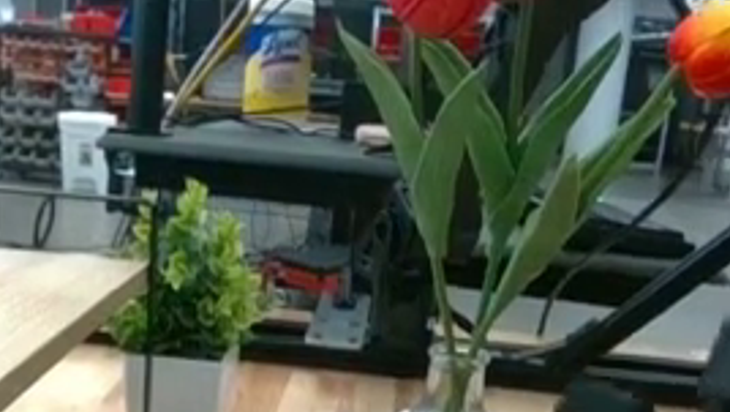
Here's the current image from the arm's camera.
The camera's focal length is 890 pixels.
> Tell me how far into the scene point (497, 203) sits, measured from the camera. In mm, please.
I'd say 371 millimeters.
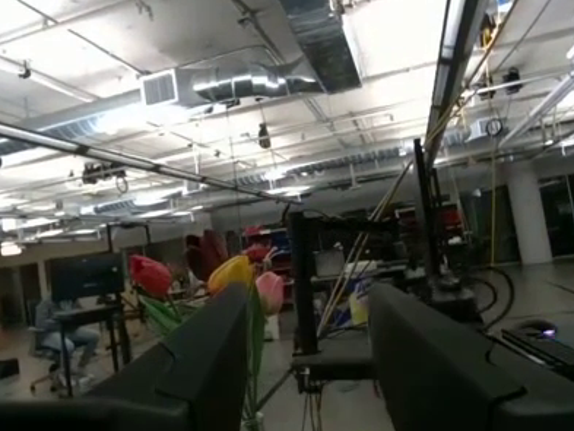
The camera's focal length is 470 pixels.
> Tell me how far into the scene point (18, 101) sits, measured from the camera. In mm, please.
I'd say 3723 millimeters.
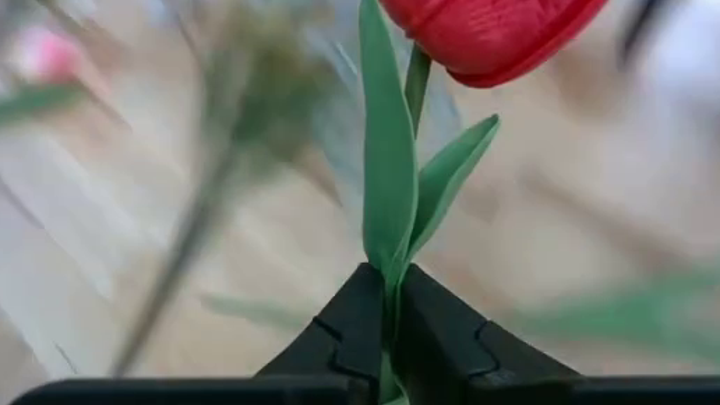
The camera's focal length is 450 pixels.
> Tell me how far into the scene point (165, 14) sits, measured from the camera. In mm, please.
I'd say 371 millimeters.
